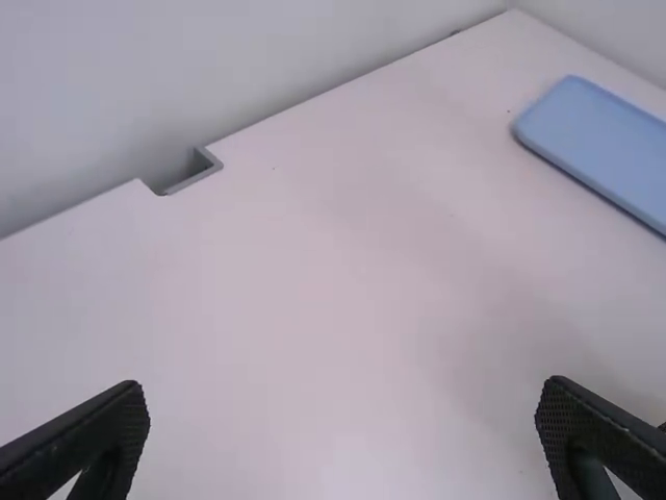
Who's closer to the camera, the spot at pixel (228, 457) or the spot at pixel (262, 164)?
spot at pixel (228, 457)
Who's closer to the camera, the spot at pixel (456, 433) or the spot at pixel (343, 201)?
spot at pixel (456, 433)
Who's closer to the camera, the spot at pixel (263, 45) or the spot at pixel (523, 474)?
spot at pixel (523, 474)
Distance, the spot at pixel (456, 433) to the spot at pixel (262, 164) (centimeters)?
27.9
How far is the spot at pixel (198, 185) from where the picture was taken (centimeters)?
35.0
